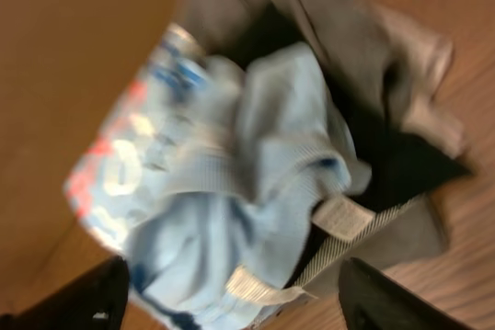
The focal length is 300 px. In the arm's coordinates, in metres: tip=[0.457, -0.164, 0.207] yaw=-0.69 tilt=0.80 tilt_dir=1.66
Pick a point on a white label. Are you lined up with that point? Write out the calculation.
White label: pixel (342, 218)
Spot straight below the gripper: (340, 235)
Error right in the image ~ 0.004 m
Error up in the image ~ 0.011 m
Image right, in the arm's axes = (cos(yaw), sin(yaw)) = (cos(-0.69), sin(-0.69)) = (0.771, -0.637)
Image up, in the arm's axes = (-sin(yaw), cos(yaw)) = (0.637, 0.771)
Move = error right * image right + error up * image up = 0.004 * (0.771, -0.637) + 0.011 * (0.637, 0.771) = (0.010, 0.006) m
Goal = tip + move = (0.457, -0.164) + (0.010, 0.006) = (0.467, -0.158) m
Length of the move = sqrt(0.010**2 + 0.006**2) = 0.012 m
Lined up (within 0.02 m)? 0.012 < 0.02, so yes
